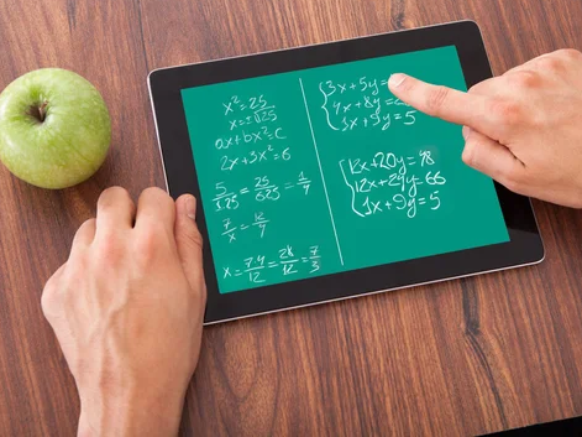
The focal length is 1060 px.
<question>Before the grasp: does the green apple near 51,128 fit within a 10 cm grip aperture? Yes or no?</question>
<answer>Yes</answer>
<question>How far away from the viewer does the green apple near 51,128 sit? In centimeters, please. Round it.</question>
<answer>65 cm</answer>
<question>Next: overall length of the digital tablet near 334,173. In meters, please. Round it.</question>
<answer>0.24 m</answer>
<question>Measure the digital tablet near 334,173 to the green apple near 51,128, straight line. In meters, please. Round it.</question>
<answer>0.19 m</answer>
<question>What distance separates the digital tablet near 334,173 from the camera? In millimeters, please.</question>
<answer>706 mm</answer>
